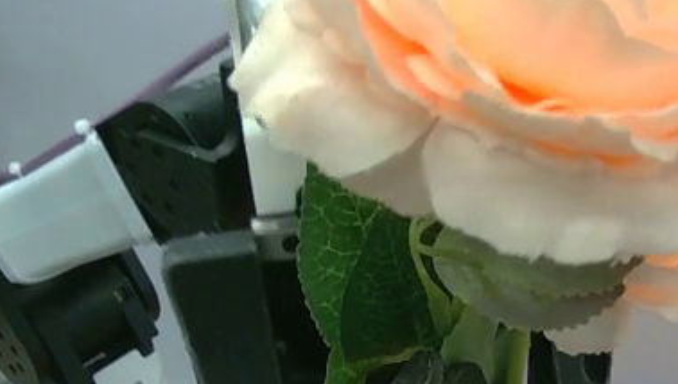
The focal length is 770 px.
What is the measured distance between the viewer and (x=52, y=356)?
0.499 metres

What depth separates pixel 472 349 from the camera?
5.37 inches

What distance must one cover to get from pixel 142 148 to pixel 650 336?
2.167 feet

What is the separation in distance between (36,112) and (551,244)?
71.6 cm

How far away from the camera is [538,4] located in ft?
0.267

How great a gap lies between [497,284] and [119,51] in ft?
2.119

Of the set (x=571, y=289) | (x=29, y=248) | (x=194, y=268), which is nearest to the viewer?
(x=571, y=289)

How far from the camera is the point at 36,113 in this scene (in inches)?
29.13

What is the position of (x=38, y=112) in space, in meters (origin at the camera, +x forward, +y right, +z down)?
(0.740, -0.257, -0.067)

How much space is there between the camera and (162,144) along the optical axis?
0.318m

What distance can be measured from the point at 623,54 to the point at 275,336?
0.123m

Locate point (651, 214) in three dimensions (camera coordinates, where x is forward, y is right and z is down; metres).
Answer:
(0.084, 0.036, 0.002)

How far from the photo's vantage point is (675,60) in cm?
8.1

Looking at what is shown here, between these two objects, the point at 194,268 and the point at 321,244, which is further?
the point at 194,268

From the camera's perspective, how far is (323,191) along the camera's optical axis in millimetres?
139

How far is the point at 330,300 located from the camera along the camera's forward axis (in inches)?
5.64

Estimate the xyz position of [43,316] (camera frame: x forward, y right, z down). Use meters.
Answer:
(0.497, -0.175, 0.077)

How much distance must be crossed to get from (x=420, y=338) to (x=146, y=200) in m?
0.232

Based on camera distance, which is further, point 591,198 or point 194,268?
point 194,268

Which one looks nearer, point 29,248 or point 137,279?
point 29,248

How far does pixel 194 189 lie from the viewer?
314mm

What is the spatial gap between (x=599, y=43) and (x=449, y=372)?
0.068 metres

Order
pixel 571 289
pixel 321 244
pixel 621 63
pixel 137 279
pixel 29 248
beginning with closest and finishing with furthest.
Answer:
pixel 621 63 < pixel 571 289 < pixel 321 244 < pixel 29 248 < pixel 137 279
